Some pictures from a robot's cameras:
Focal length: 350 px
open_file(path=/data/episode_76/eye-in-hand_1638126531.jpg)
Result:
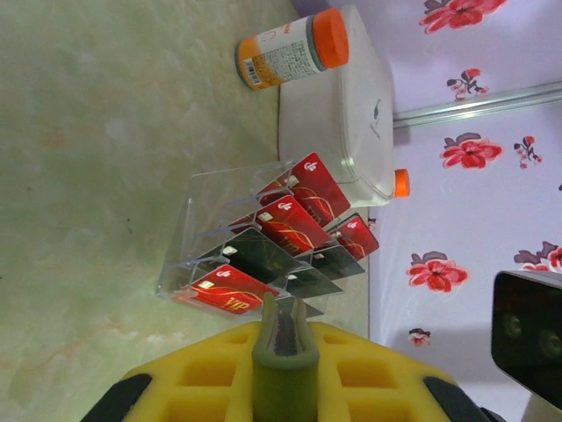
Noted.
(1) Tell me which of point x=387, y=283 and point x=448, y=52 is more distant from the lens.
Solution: point x=387, y=283
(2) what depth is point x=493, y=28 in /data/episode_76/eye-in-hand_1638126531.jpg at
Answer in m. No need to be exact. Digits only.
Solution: 0.56
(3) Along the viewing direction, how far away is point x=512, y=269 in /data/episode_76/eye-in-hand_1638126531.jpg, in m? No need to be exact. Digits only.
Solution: 0.67
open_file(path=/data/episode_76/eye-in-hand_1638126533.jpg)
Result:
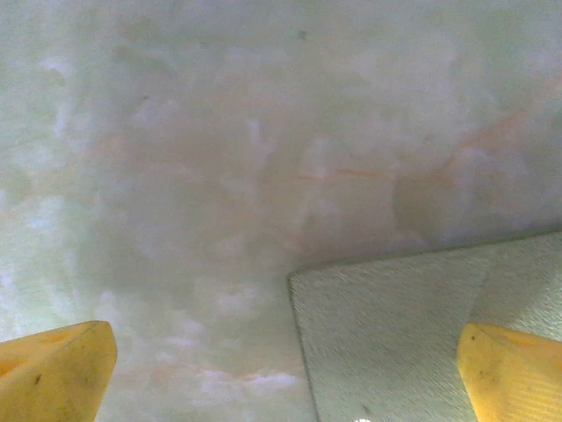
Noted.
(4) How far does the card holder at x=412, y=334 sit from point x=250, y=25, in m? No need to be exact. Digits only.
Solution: 0.10
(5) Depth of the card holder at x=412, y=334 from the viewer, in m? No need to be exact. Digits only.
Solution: 0.10
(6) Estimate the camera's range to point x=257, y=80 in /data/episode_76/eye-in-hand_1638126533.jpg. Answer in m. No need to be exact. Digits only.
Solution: 0.10
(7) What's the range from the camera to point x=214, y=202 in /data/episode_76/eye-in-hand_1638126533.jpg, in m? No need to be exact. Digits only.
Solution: 0.11
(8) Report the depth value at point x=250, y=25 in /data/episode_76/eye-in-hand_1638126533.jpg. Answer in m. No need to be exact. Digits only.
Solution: 0.10
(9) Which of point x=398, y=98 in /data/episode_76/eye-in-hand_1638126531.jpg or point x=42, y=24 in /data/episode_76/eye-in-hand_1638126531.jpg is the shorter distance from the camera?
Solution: point x=42, y=24 in /data/episode_76/eye-in-hand_1638126531.jpg
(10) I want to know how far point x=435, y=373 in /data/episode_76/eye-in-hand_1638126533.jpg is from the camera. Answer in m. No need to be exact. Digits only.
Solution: 0.10
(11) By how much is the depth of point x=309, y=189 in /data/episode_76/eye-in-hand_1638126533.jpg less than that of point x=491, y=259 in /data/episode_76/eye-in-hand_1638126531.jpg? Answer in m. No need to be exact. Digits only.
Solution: 0.59
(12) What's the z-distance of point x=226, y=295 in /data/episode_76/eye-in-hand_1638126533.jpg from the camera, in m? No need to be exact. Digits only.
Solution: 0.11
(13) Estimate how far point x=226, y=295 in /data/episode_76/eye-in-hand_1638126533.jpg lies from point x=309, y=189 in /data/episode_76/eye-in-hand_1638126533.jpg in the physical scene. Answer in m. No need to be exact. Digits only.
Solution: 0.04
